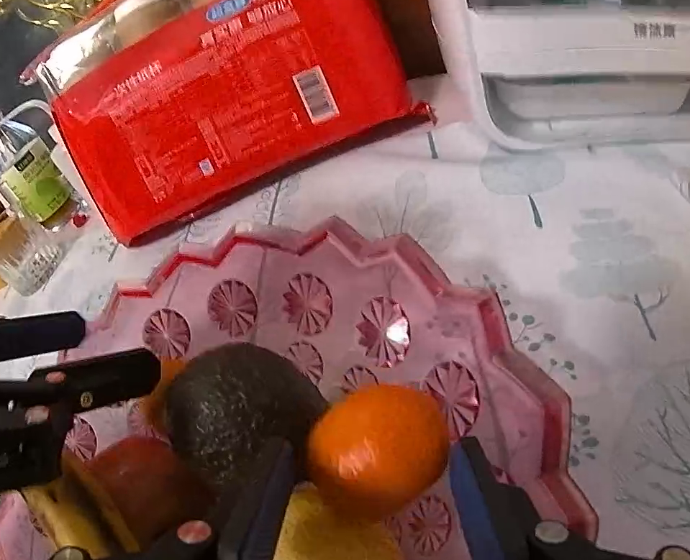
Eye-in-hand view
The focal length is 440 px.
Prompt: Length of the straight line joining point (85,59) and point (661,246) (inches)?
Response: 17.6 inches.

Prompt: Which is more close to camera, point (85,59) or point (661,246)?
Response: Point (661,246).

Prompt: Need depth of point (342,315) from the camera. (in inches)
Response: 7.8 inches.

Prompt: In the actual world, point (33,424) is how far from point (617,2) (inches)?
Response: 13.3 inches.

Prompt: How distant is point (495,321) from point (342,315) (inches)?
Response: 3.1 inches.

